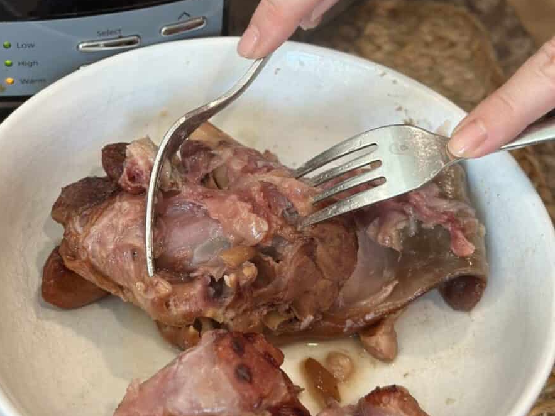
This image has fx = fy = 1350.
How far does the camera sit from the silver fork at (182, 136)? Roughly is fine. 22 in
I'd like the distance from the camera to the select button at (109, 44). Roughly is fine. 24 in
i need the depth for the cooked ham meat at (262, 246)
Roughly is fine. 21 in
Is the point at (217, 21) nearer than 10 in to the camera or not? No
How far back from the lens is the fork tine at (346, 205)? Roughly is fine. 21 in
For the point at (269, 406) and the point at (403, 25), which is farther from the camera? The point at (403, 25)
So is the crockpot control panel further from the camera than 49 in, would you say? No
